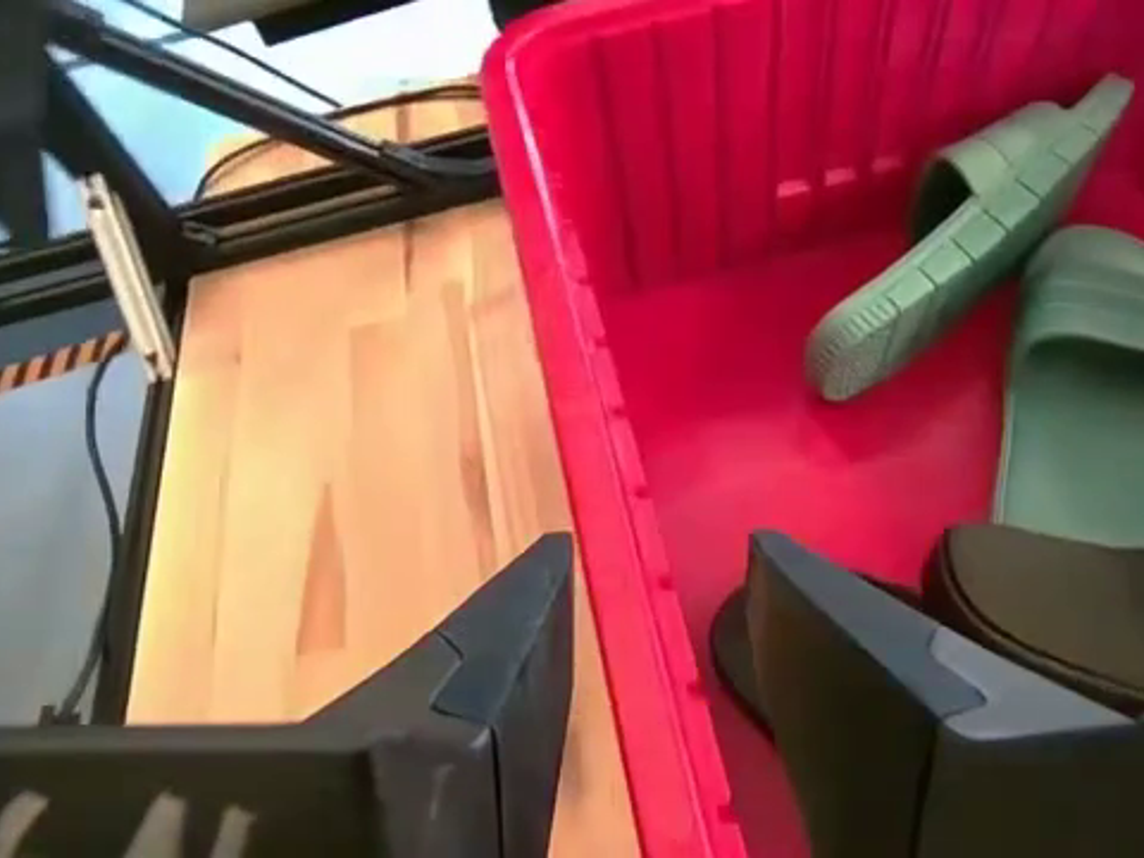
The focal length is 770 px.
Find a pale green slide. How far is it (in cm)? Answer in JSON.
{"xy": [1002, 179], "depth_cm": 42.5}
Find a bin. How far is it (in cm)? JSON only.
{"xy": [720, 127], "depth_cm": 45.0}
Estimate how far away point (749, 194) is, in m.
0.495
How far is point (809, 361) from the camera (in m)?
0.441
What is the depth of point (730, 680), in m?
0.378
